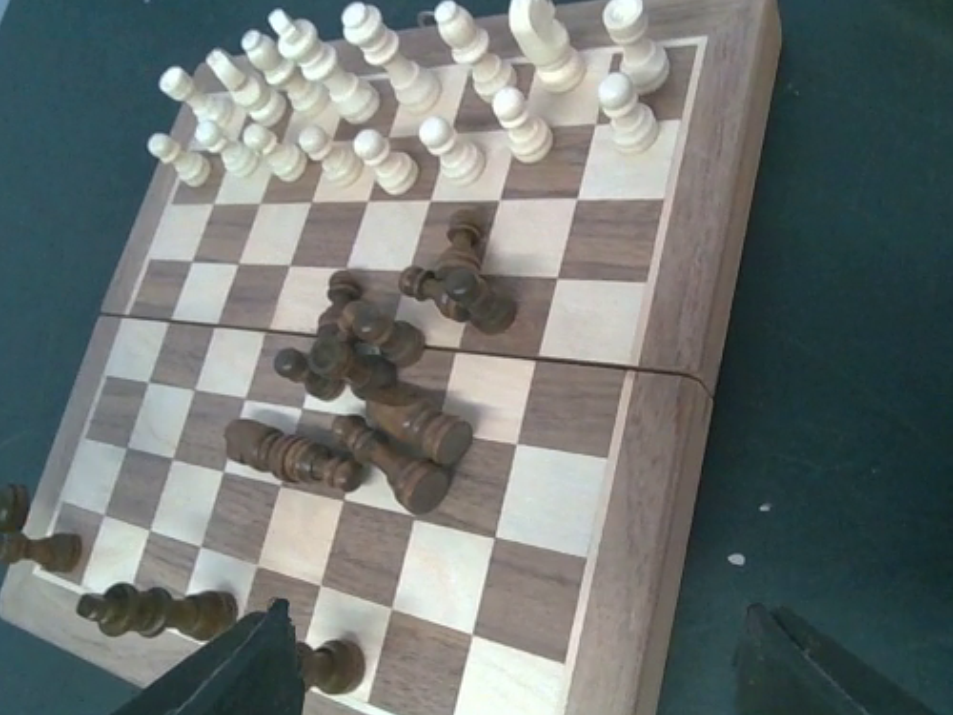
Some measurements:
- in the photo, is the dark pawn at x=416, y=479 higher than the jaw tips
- Yes
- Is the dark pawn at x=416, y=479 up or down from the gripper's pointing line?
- Down
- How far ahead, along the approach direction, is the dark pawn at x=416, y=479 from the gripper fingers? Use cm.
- 12.5 centimeters
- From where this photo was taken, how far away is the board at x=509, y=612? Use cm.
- 22.2 centimeters
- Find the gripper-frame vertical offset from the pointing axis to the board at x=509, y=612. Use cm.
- Down: 8.5 centimeters
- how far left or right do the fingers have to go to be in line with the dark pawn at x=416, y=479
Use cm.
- Left: 3.0 centimeters
